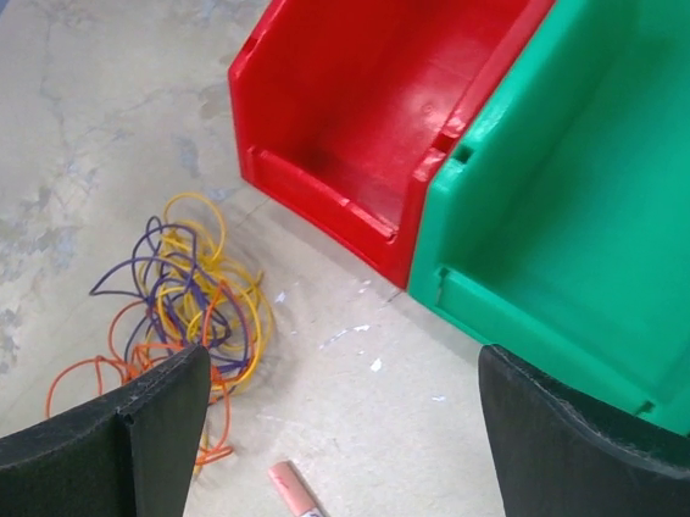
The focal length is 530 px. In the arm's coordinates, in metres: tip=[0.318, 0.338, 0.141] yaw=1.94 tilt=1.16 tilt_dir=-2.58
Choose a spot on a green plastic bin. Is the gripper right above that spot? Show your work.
Green plastic bin: pixel (634, 250)
Going straight down, the gripper lands at: (448, 384)
Gap right in the image ≈ 0.088 m
Gap up in the image ≈ 0.057 m
Image right, in the arm's axes = (cos(yaw), sin(yaw)) = (cos(1.94), sin(1.94)) = (-0.361, 0.933)
Image up, in the arm's axes = (-sin(yaw), cos(yaw)) = (-0.933, -0.361)
Move = gap right × image right + gap up × image up = 0.088 × (-0.361, 0.933) + 0.057 × (-0.933, -0.361) = (-0.085, 0.062) m
Target = tip + move = (0.318, 0.338) + (-0.085, 0.062) = (0.233, 0.400) m
Length of the move = √((-0.085)² + 0.062²) = 0.105 m
Lined up (within 0.02 m)? 0.105 ≥ 0.02, so no
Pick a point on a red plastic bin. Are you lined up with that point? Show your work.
Red plastic bin: pixel (366, 78)
Going straight down, the gripper lands at: (448, 384)
Gap right in the image ≈ -0.039 m
Gap up in the image ≈ 0.177 m
Image right, in the arm's axes = (cos(yaw), sin(yaw)) = (cos(1.94), sin(1.94)) = (-0.361, 0.933)
Image up, in the arm's axes = (-sin(yaw), cos(yaw)) = (-0.933, -0.361)
Move = gap right × image right + gap up × image up = -0.039 × (-0.361, 0.933) + 0.177 × (-0.933, -0.361) = (-0.151, -0.100) m
Target = tip + move = (0.318, 0.338) + (-0.151, -0.100) = (0.167, 0.238) m
Length of the move = √((-0.151)² + (-0.100)²) = 0.181 m
Lined up (within 0.02 m)? 0.181 ≥ 0.02, so no
